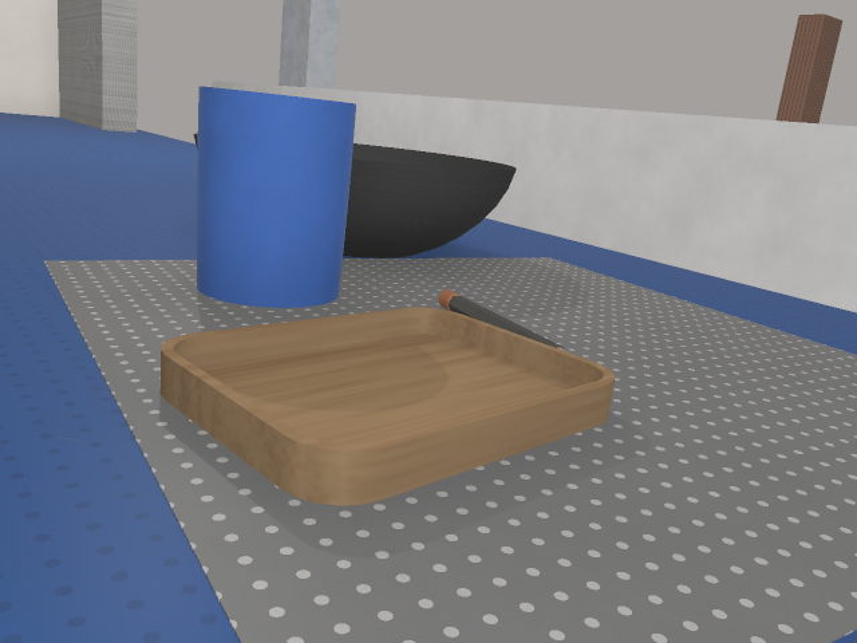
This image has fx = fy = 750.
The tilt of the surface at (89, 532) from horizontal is 0 deg.
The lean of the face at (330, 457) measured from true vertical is 1 deg.
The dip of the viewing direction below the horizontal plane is 15 deg.
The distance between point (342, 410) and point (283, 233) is 12.0 cm.
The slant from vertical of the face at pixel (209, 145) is 0 deg.
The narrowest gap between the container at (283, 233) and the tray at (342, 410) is 5.4 cm.
